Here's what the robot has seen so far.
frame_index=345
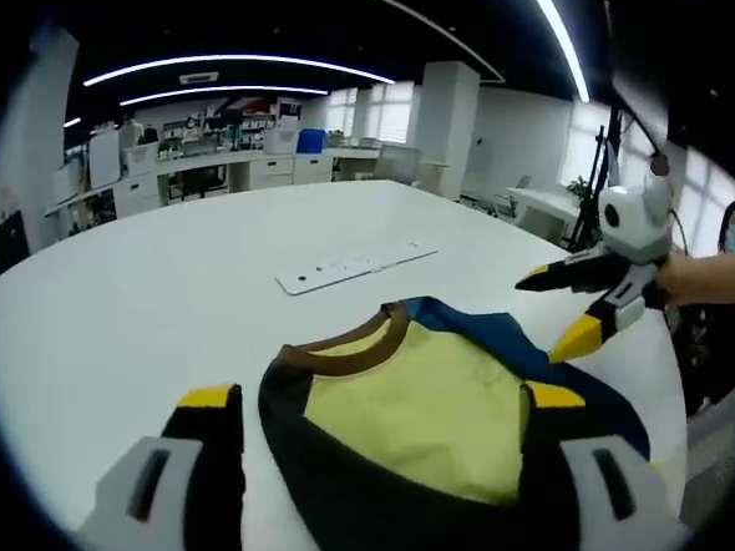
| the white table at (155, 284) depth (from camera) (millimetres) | 299 |
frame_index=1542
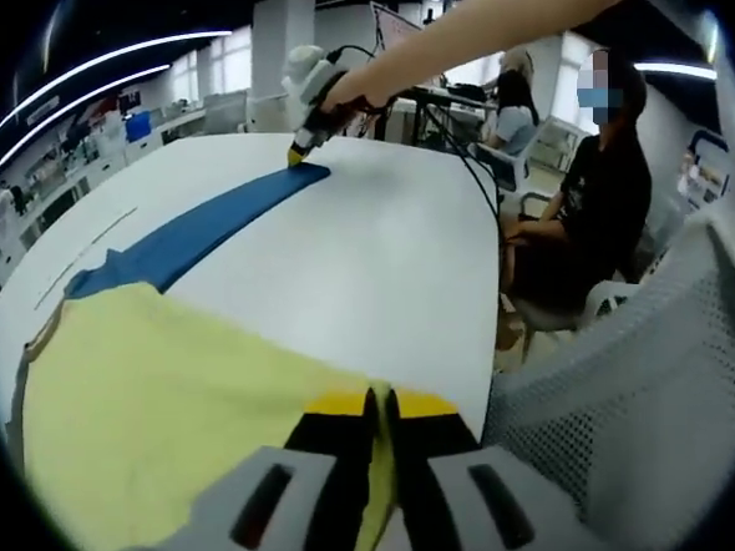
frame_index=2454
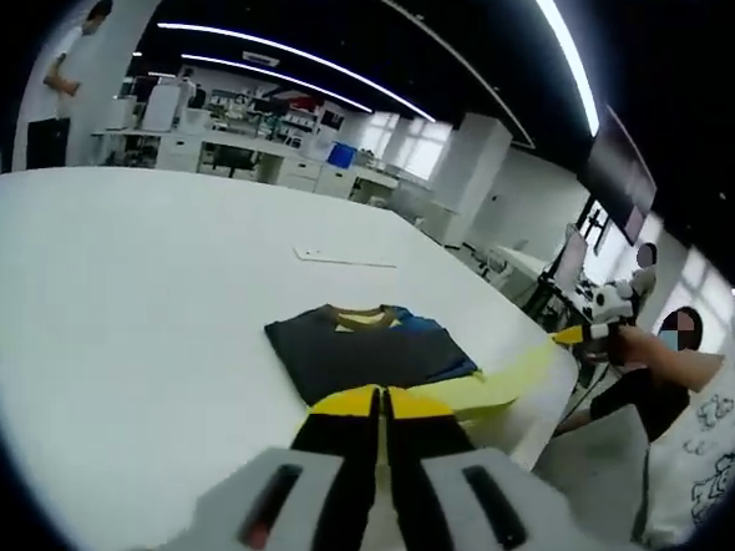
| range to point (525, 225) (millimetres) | 4382 |
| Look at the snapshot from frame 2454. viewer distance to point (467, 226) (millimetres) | 4579 |
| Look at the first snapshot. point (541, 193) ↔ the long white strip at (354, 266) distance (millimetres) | 2978 |
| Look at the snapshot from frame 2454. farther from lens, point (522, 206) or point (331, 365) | point (522, 206) |
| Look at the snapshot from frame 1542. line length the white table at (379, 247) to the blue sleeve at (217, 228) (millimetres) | 188 |
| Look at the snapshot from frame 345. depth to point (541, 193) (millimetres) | 2420 |
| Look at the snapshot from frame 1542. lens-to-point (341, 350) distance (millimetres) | 165 |
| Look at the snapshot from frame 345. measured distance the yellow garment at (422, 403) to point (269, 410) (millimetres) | 124 |
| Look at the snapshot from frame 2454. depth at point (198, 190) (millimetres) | 684 |
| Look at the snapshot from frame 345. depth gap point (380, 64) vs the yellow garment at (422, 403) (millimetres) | 3905 |
